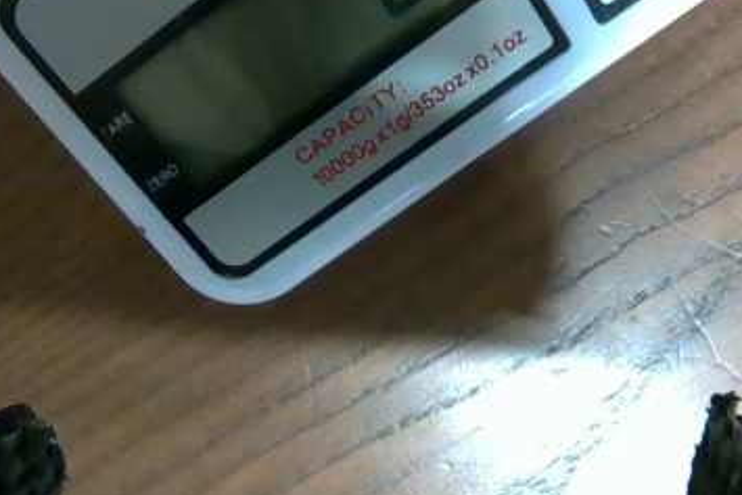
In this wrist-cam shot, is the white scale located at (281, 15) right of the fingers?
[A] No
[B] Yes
A
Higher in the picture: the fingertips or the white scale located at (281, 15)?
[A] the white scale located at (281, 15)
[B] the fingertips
A
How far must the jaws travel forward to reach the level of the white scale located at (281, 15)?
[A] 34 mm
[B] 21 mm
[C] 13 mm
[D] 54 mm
A
